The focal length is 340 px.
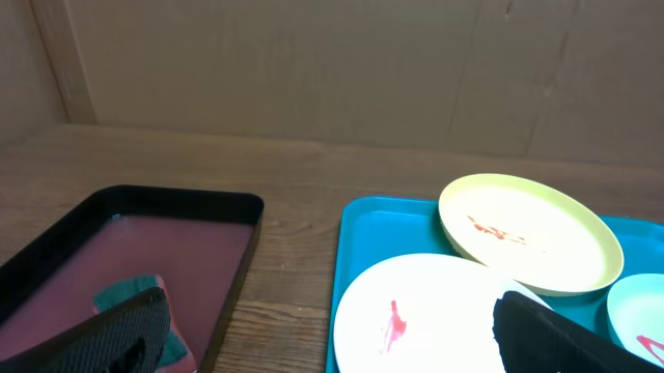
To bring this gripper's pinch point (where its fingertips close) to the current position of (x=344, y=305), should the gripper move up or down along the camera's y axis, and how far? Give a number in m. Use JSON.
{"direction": "down", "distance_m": 0.064}

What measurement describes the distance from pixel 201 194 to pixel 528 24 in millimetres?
538

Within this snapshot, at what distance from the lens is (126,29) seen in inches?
21.94

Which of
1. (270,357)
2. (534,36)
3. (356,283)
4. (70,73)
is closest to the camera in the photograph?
(270,357)

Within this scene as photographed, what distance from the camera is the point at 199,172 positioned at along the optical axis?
1.645 feet

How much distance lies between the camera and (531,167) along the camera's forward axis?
581mm

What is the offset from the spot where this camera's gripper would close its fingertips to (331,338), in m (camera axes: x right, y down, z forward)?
(0.000, 0.085, 0.169)

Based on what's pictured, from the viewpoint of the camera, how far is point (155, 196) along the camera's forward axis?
377 millimetres

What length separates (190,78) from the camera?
59.1cm

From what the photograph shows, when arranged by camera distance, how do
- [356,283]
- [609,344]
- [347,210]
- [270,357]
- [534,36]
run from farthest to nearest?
[534,36]
[347,210]
[356,283]
[270,357]
[609,344]

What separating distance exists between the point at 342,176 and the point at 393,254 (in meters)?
0.182

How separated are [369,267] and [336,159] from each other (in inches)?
10.17

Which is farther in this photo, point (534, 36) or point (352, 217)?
point (534, 36)

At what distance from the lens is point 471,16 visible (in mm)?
515

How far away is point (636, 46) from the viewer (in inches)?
20.61

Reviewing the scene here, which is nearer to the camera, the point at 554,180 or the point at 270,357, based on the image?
the point at 270,357

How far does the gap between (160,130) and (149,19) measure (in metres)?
0.193

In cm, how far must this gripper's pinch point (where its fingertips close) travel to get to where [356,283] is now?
21.2

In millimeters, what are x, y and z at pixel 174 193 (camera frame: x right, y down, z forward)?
(-177, 6, 374)

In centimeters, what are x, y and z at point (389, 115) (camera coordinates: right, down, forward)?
(10.0, -12.9, 60.1)

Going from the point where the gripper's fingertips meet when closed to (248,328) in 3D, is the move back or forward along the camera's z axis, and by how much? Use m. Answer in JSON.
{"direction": "forward", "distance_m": 0.181}

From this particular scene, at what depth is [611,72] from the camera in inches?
21.43

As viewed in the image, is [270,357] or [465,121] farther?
[465,121]

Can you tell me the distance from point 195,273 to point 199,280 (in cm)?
1.1

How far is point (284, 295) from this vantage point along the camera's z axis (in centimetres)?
30.9

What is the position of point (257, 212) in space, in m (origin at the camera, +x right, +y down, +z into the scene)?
(-0.085, 0.029, 0.381)

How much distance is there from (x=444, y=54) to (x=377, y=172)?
0.735ft
